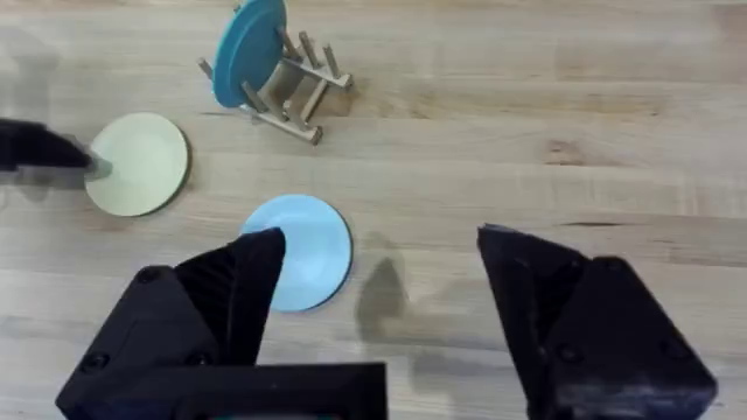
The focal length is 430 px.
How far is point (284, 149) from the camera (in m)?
0.451
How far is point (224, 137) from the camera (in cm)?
46.0
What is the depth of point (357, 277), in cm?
41.4
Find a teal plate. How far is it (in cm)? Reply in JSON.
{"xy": [249, 49], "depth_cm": 37.8}
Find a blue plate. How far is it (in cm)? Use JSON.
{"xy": [297, 252], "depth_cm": 41.9}
